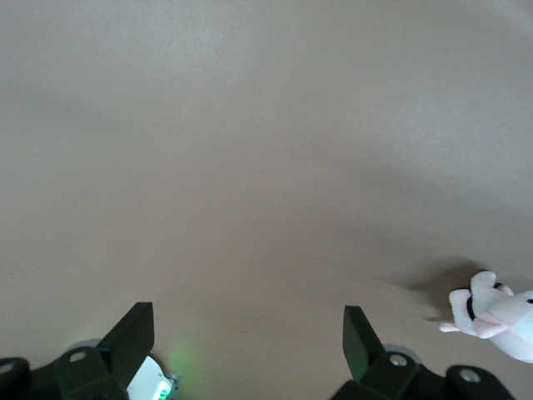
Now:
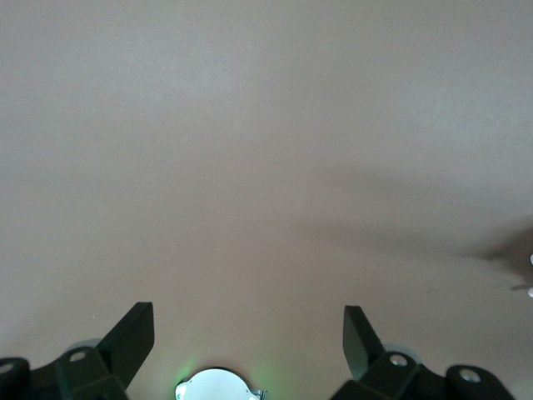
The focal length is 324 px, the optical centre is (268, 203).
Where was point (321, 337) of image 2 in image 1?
[241, 335]
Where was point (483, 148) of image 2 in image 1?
[426, 184]
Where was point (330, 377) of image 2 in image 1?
[243, 372]
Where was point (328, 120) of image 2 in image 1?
[279, 126]
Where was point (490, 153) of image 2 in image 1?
[432, 190]
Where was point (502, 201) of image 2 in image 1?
[434, 237]
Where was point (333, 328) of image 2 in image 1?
[253, 329]
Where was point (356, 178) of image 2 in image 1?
[298, 190]
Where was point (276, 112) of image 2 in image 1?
[226, 107]
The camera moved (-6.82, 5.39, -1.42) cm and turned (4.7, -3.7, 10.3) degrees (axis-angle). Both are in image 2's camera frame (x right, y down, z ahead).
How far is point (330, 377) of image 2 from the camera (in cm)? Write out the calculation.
Match in image 1: (243, 372)
Lens distortion: small
With the camera's turn undone = (243, 372) rotated by (-4.7, 3.7, -10.3) degrees = (298, 407)
Parallax in x = 298 − 330 = -32 px
Pixels from centre = 298 − 268 = 30 px
Depth = (focal length × move right − pixels from centre × move ahead) / parallax = (324 × (-6.82) − 30 × (-1.42)) / (-32) = (-2209.68 − (-42.6)) / (-32) = -2167.08 / (-32) = 67.7 cm
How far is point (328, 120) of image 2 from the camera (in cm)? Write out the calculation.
Match in image 1: (279, 126)
Lens distortion: small
With the camera's turn undone = (279, 126) rotated by (-4.7, 3.7, -10.3) degrees = (288, 151)
Parallax in x = 288 − 328 = -40 px
Pixels from centre = 288 − 268 = 20 px
Depth = (focal length × move right − pixels from centre × move ahead) / parallax = (324 × (-6.82) − 20 × (-1.42)) / (-40) = (-2209.68 − (-28.4)) / (-40) = -2181.28 / (-40) = 54.5 cm
